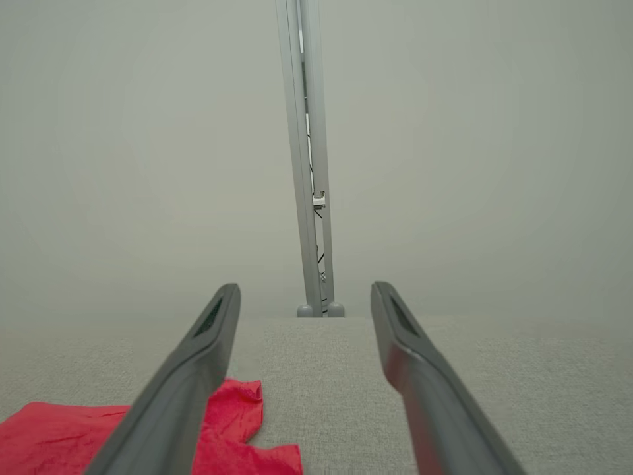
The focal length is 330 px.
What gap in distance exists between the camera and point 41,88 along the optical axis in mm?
635

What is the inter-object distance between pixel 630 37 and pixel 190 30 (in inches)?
29.84

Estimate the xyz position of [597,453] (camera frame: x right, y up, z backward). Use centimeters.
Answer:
(21.1, -16.2, -24.5)

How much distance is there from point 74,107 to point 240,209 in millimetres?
401

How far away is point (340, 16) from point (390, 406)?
23.96 inches

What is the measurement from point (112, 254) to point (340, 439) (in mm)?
709

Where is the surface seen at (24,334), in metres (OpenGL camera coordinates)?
(-0.457, -0.153, -0.482)

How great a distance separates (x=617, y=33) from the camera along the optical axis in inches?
21.19

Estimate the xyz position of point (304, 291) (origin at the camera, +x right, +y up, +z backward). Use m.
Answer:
(-0.026, -0.126, -0.752)

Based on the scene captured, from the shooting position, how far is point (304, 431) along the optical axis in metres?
0.275

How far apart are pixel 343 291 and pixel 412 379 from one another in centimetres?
69.0

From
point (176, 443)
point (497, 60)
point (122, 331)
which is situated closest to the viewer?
point (176, 443)

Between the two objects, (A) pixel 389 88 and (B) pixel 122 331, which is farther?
(A) pixel 389 88

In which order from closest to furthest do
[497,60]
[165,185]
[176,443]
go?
[176,443]
[497,60]
[165,185]

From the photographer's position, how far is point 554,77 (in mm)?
573

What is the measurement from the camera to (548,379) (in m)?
0.326

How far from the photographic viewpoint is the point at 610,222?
64.3 centimetres

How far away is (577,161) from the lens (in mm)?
614

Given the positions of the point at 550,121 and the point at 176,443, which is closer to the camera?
the point at 176,443

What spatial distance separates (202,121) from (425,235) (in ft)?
1.669

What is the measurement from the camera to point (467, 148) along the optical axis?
62.9 cm

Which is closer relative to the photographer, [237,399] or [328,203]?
[237,399]

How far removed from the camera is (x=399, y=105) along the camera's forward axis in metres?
0.616
